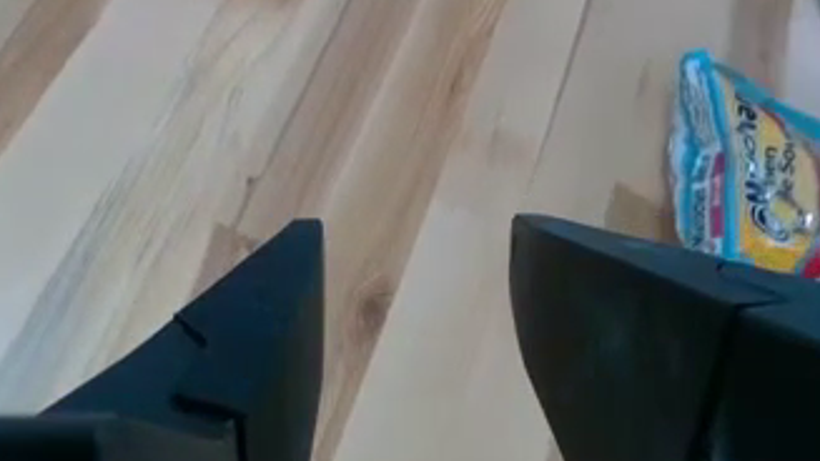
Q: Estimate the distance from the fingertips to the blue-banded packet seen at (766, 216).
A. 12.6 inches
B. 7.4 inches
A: A.
